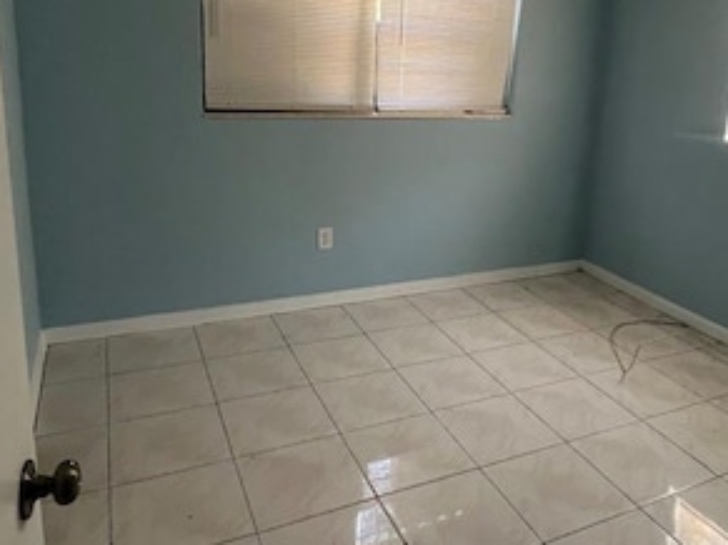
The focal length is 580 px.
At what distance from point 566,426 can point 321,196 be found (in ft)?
5.51

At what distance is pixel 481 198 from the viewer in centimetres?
351

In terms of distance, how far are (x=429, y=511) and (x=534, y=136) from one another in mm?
2373

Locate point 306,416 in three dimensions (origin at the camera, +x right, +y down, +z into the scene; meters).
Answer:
(-0.19, 0.53, 2.45)

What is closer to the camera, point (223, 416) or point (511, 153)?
point (223, 416)

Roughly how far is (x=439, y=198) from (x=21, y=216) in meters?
2.00

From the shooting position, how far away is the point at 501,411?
8.02ft

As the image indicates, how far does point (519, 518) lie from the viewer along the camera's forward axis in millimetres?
1908

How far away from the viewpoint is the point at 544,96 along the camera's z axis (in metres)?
3.40

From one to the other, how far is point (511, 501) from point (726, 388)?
131 cm

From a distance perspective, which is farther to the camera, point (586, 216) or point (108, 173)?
point (586, 216)

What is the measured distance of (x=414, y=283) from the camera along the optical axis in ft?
11.6

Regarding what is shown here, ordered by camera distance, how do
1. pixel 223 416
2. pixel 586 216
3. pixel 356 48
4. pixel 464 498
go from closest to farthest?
pixel 464 498
pixel 223 416
pixel 356 48
pixel 586 216

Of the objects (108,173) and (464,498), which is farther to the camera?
(108,173)

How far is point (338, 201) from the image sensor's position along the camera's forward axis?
10.6 feet

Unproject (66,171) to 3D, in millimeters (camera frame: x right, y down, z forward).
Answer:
(-1275, -484, 2773)

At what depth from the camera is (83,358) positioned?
2901 mm

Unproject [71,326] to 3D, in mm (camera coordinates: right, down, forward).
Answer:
(-1304, 202, 3014)

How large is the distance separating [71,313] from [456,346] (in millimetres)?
1807

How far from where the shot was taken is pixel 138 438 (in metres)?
2.36

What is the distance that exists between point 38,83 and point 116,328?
3.85ft

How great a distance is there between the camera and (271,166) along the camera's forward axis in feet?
9.97

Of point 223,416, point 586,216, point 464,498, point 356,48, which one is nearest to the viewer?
point 464,498
